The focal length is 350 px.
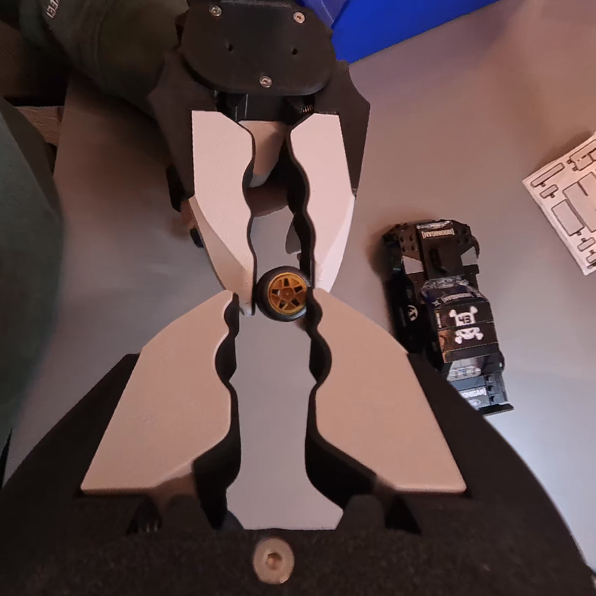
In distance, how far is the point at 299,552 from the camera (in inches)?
1.91

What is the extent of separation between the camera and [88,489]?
5.8 centimetres

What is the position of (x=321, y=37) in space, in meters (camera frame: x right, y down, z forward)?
(0.010, -0.125, 0.177)

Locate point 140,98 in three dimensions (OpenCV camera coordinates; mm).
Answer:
(-114, -142, 249)

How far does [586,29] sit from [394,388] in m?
0.51

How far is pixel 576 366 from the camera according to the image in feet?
1.09

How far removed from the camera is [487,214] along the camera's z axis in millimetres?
341

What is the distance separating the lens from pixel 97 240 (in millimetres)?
266

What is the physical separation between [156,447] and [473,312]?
265mm

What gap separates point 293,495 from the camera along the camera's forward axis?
0.26 meters

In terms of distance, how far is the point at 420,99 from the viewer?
1.138 feet

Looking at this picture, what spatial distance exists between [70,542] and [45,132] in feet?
1.22

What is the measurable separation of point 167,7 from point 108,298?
19.9 centimetres

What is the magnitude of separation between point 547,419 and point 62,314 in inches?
16.39

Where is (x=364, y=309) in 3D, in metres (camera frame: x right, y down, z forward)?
(0.055, 0.011, 0.301)

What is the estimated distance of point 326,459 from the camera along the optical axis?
6.9cm

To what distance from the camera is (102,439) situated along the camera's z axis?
67 mm

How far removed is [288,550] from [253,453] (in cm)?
23.3
